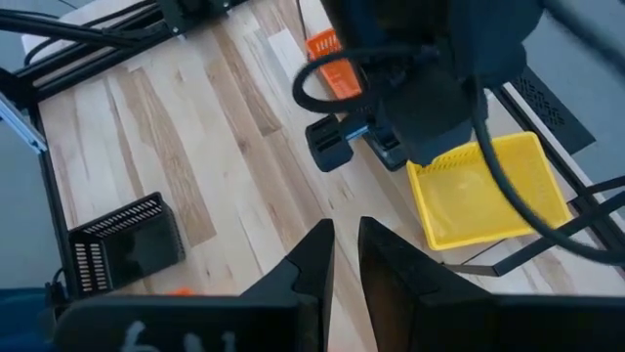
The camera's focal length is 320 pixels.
Estimate how far the yellow basket at <470, 216> sits to the left or right of the gripper tips. Answer: right by 18.7 cm
Relative to the gripper, how far over to the left or right is the orange basket at <322, 44>? Answer: left by 0.3 cm
In the wrist image, what vertical offset does the orange basket at <322, 44> have from the end effector's pointing axis? Answer: up by 7.6 cm
How far does the camera sit from the orange basket at <322, 44>? Answer: 49.0 cm
